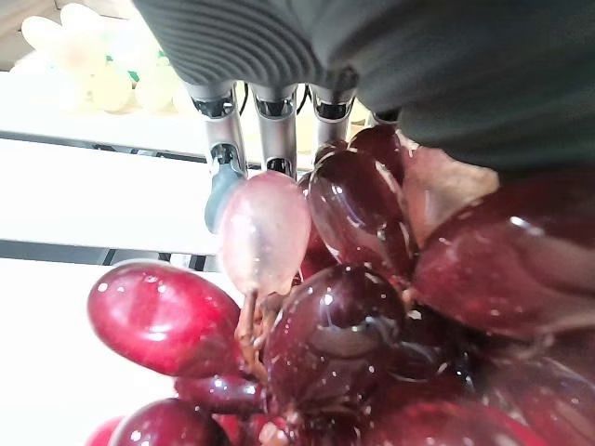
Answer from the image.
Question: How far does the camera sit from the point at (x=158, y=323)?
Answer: 74 mm.

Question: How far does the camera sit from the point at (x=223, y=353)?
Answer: 80 mm.

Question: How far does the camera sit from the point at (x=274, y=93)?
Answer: 116 mm.

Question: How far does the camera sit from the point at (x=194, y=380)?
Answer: 84 mm.

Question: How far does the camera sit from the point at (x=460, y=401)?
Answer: 66 mm.

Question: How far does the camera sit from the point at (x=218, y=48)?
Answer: 72 mm.

